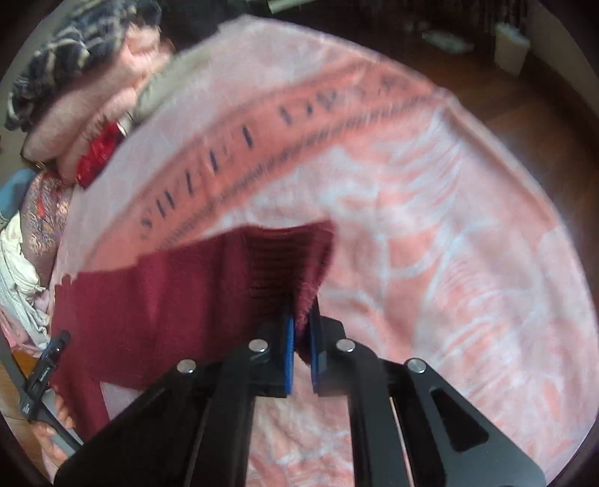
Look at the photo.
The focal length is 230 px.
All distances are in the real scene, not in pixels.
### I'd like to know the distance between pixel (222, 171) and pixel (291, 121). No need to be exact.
Roughly 85 mm.

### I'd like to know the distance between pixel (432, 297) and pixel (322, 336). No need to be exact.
Roughly 84 mm.

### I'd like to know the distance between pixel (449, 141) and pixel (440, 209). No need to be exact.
Roughly 72 mm.

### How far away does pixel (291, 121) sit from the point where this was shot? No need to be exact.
Roughly 206 mm.

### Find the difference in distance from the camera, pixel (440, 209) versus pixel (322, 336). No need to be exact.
Roughly 56 mm.

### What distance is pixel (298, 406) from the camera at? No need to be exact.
Roughly 126 mm.

